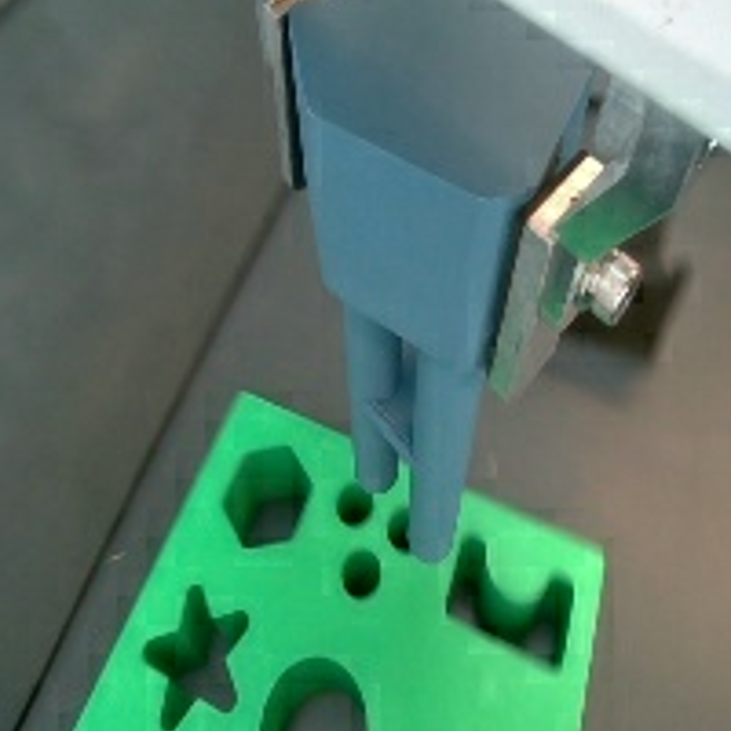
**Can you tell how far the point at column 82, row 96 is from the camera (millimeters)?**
From the lens, the point at column 82, row 96 is about 410 millimeters away.

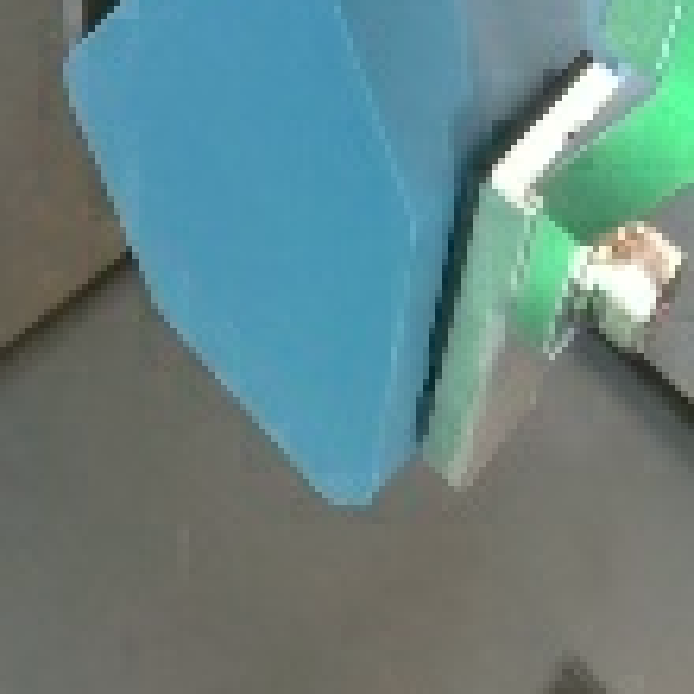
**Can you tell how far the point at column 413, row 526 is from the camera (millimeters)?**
From the lens, the point at column 413, row 526 is about 364 millimeters away.

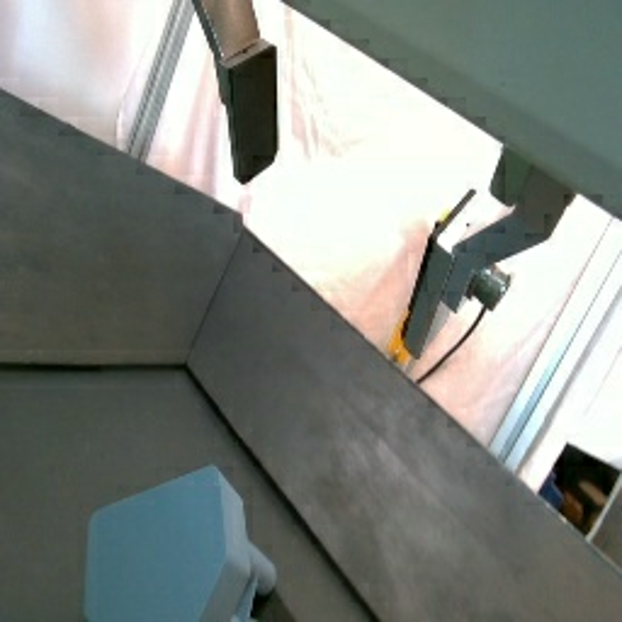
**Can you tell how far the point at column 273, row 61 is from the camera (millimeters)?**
From the lens, the point at column 273, row 61 is about 146 millimeters away.

